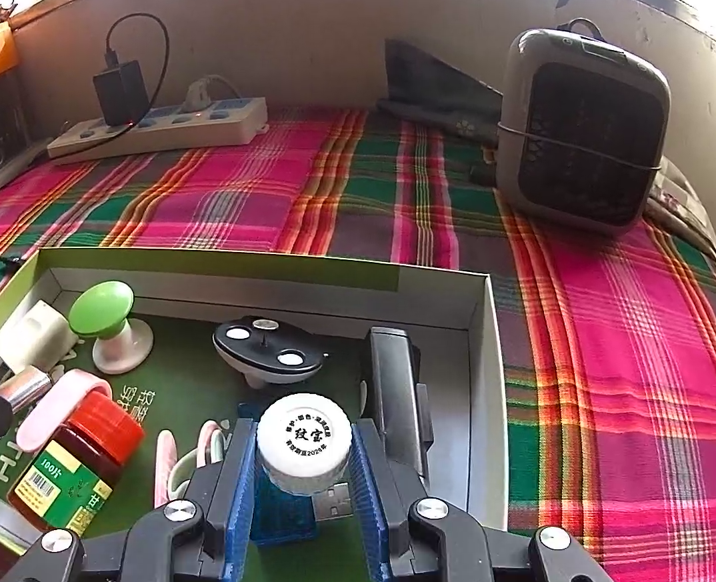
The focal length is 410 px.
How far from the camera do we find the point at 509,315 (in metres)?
0.205

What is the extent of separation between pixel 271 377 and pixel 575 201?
0.746 feet

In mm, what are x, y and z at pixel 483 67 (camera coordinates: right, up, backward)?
(137, 233, -370)

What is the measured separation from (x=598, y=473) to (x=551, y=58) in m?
0.223

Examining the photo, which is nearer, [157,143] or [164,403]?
[164,403]

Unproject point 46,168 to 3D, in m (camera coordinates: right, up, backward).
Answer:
(-0.363, 0.159, -0.370)

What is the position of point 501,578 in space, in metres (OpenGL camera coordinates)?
(0.031, -0.055, -0.063)

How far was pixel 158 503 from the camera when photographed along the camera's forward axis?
109 mm

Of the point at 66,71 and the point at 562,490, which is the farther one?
the point at 66,71

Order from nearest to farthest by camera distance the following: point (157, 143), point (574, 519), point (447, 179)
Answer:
1. point (574, 519)
2. point (447, 179)
3. point (157, 143)

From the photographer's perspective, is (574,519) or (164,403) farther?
(164,403)

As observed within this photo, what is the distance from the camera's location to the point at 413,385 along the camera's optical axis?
0.458 ft

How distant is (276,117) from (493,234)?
274mm

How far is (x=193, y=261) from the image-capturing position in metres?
0.180

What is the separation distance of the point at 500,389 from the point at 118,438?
5.29 inches

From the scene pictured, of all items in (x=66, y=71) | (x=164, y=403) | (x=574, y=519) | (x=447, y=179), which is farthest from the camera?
(x=66, y=71)

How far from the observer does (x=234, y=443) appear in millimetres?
98

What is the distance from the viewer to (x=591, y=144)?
0.723ft

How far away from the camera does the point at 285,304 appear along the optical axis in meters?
0.187

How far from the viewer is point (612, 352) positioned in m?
0.188

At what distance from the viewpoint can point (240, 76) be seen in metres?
0.414

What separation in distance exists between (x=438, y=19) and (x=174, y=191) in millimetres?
308

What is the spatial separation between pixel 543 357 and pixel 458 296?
5.7cm
